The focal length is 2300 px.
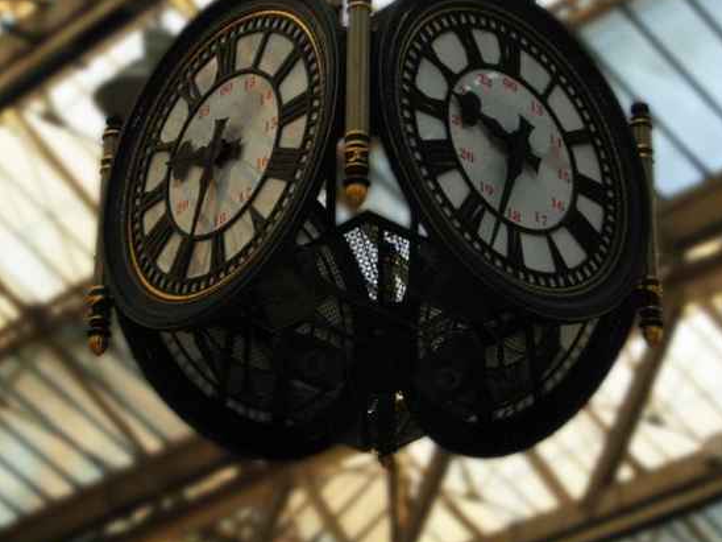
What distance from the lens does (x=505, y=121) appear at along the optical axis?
26.9ft

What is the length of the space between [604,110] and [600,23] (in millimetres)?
12322

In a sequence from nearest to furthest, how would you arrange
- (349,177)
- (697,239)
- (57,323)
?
1. (349,177)
2. (697,239)
3. (57,323)

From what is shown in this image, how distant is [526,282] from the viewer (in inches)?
307

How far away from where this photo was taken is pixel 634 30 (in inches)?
821

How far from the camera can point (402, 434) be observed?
8786mm

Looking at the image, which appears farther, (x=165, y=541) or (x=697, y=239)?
(x=165, y=541)

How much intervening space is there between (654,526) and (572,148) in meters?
14.8

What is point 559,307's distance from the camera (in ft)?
25.6

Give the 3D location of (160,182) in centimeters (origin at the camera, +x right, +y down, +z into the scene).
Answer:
(-74, -33, 846)

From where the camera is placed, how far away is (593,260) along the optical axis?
816 centimetres

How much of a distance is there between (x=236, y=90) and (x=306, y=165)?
0.73 meters

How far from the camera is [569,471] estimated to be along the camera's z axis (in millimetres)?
25931

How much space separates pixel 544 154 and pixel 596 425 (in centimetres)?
1685

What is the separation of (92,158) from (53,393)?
4283 mm

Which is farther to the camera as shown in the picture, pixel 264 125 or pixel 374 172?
pixel 374 172

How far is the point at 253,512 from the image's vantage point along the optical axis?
27604 millimetres

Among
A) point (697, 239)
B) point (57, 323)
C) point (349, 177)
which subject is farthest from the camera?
point (57, 323)

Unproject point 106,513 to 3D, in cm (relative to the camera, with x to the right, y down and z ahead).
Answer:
(-303, 288, 2733)

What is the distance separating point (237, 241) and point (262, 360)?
32.6 inches

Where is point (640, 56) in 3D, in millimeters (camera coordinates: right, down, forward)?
(2558, -1962, 20989)

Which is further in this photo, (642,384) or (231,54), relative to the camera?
(642,384)

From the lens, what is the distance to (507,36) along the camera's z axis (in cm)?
841
